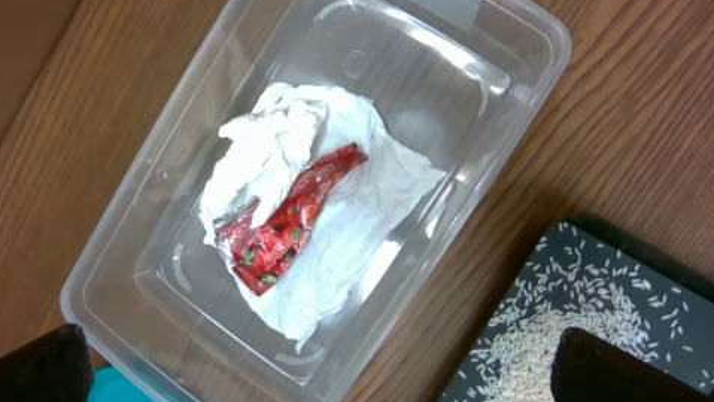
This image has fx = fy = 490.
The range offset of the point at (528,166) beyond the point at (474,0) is 0.078 m.
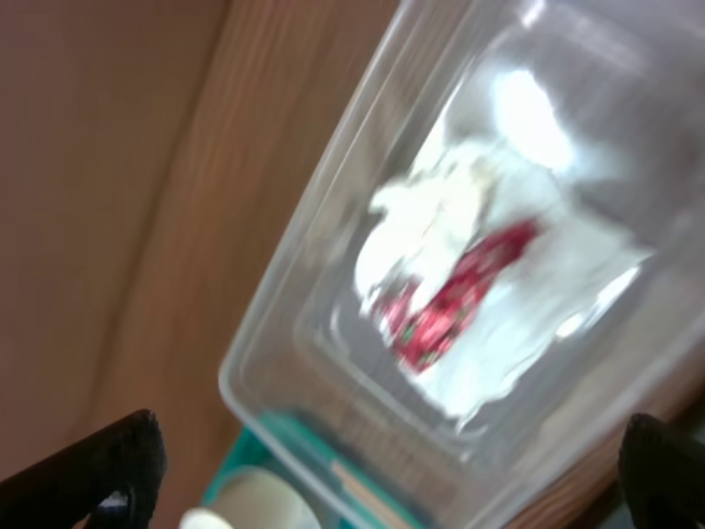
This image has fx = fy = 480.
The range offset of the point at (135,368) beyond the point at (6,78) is 0.238 m.
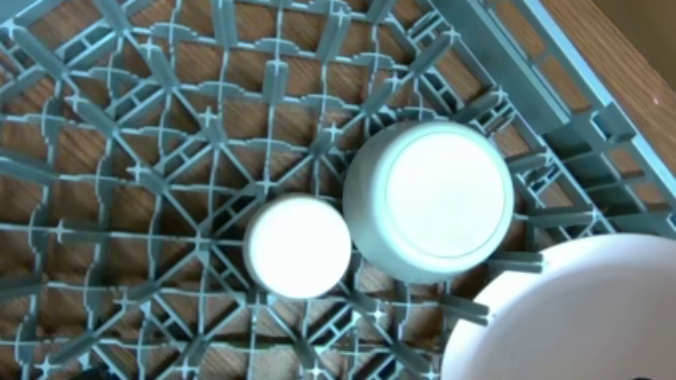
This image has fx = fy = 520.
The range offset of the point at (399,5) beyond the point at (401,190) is 0.107 m.
